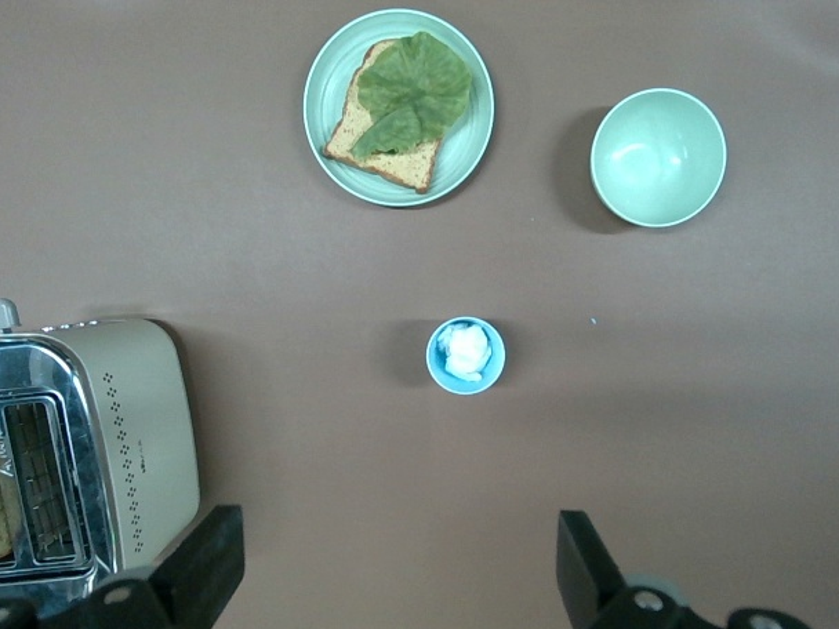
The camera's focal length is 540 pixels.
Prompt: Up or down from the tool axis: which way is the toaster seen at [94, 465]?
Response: down

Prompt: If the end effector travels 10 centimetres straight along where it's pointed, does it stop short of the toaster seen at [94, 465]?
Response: Yes.

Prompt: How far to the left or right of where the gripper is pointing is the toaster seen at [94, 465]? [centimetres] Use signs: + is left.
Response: 27.5

